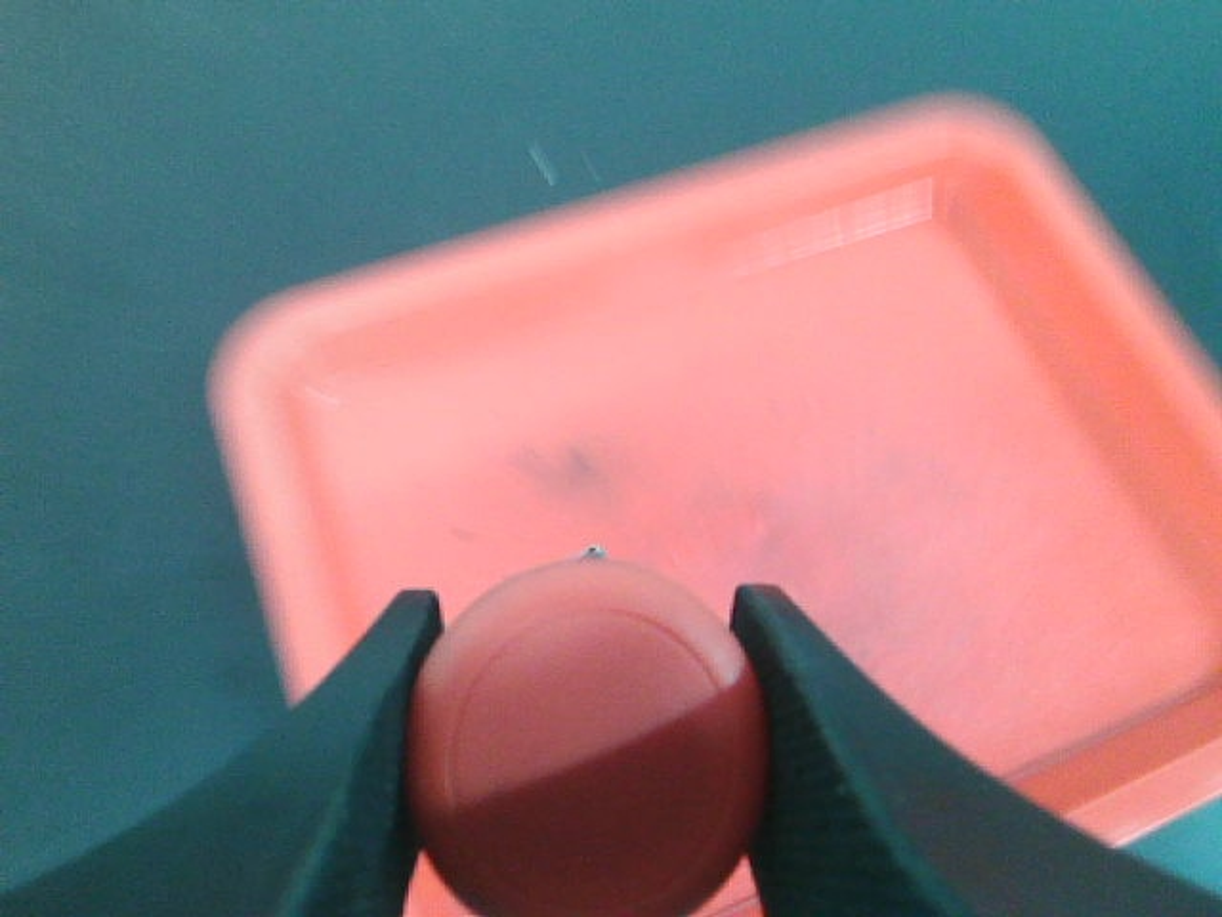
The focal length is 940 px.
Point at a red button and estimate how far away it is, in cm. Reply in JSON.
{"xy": [589, 738], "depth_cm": 8.8}
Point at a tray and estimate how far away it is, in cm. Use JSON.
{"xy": [247, 409], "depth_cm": 32.1}
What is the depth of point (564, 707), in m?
0.089
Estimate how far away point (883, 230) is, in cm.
39.8
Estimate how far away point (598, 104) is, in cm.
42.2
